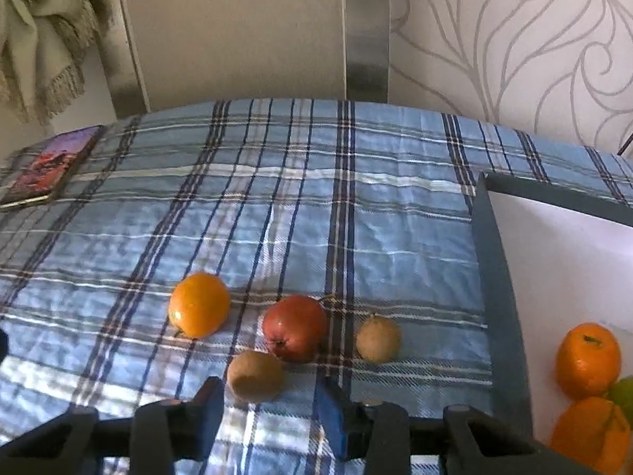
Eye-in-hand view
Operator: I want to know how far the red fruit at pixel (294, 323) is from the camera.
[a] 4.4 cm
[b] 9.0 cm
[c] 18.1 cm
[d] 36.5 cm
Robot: c
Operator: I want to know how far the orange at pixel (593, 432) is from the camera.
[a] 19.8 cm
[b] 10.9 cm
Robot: b
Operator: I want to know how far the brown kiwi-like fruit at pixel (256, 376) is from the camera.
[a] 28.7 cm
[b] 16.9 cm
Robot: b
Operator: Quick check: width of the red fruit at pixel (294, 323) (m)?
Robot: 0.030 m
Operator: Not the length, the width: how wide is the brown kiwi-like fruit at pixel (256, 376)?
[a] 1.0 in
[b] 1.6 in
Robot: a
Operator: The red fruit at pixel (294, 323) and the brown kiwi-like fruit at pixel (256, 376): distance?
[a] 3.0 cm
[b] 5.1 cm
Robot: a
